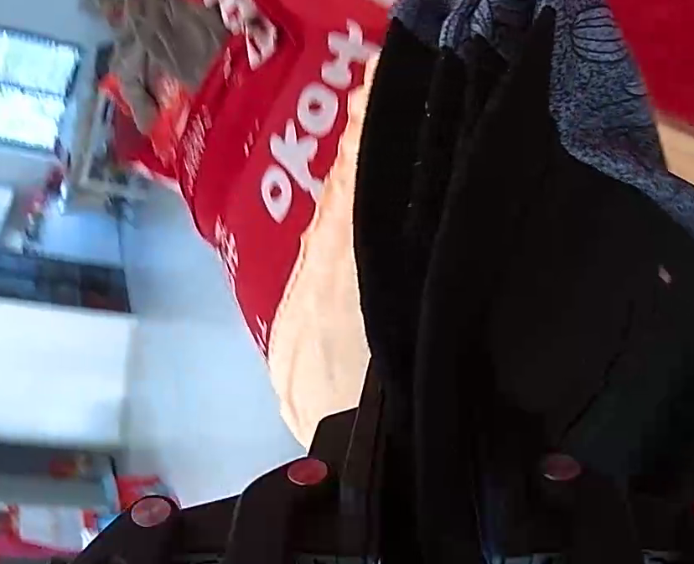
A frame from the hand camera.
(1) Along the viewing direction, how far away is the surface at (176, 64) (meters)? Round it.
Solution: About 1.16 meters.
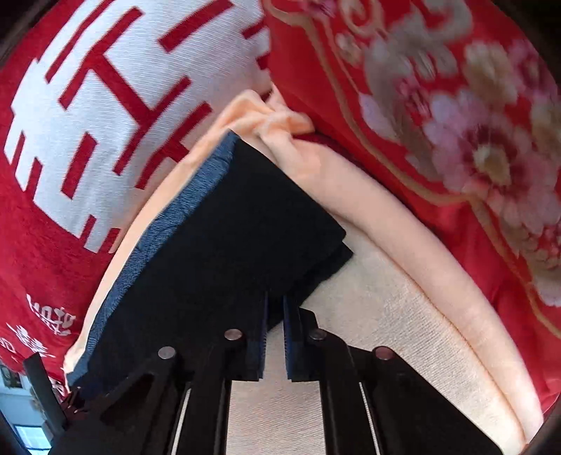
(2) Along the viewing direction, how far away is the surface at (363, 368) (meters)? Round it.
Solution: About 0.06 meters.
